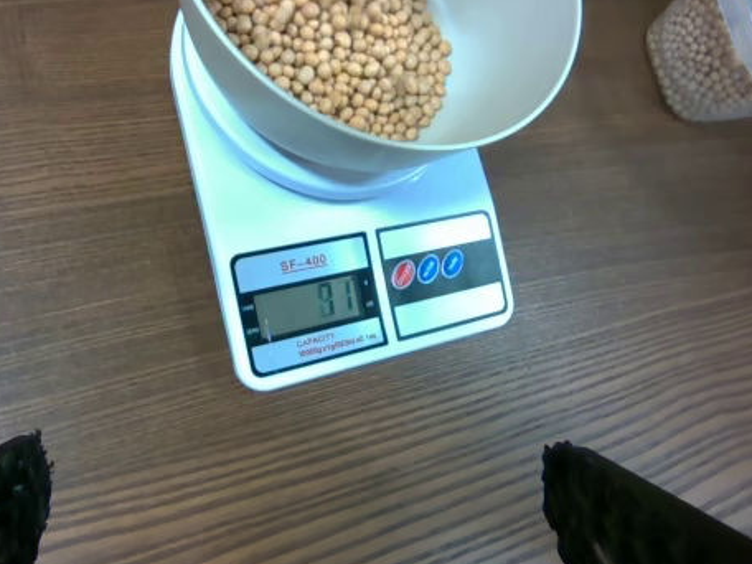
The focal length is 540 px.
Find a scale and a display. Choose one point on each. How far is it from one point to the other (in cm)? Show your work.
Scale: pixel (358, 259), depth ≈ 25.7 cm
Display: pixel (299, 309), depth ≈ 24.6 cm
Difference across the image ≈ 3.6 cm
Depth difference = 25.7 − 24.6 = 1.1 cm
Straight-line distance = √(difference across the image² + depth difference²) = √(3.6² + 1.1²) = 3.8 cm
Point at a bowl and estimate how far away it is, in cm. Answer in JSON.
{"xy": [508, 22], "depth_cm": 24.5}
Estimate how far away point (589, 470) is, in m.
0.09
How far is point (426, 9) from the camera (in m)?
0.26
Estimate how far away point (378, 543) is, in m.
0.25
